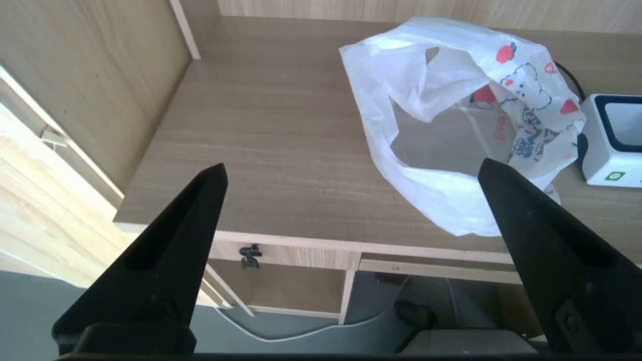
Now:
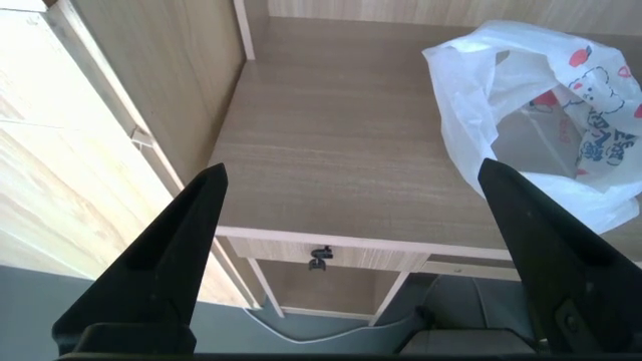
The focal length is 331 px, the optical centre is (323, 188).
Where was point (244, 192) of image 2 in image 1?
[171, 190]
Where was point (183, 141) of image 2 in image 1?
[111, 141]
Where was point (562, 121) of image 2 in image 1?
[500, 118]
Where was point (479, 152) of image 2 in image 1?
[379, 149]
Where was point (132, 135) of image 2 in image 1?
[42, 135]
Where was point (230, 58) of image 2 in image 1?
[172, 58]
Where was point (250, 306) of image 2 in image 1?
[218, 305]
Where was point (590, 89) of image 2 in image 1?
[521, 86]
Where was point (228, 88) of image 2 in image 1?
[170, 88]
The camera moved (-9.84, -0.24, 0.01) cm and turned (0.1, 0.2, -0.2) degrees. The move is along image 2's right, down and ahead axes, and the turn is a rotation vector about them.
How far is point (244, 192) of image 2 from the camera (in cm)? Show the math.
Same point in image 1: (171, 190)
Lens distortion: small
Corrected for the turn = (171, 190) rotated by (-0.1, -0.2, 0.2) degrees = (170, 190)
Parallax in x = 170 − 244 = -74 px
Pixels from centre = 170 − 323 = -153 px
Depth = (focal length × move right − pixels from centre × move ahead) ÷ parallax = (331 × (-9.84) − (-153) × 0.01) ÷ (-74) = (-3257.04 − (-1.53)) ÷ (-74) = -3255.51 ÷ (-74) = 44.0 cm
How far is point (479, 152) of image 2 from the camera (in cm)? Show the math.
Same point in image 1: (379, 149)
Lens distortion: small
Corrected for the turn = (379, 149) rotated by (-0.1, -0.2, 0.2) degrees = (378, 150)
Parallax in x = 378 − 479 = -101 px
Pixels from centre = 378 − 323 = 55 px
Depth = (focal length × move right − pixels from centre × move ahead) ÷ parallax = (331 × (-9.84) − 55 × 0.01) ÷ (-101) = (-3257.04 − 0.55) ÷ (-101) = -3257.59 ÷ (-101) = 32.3 cm
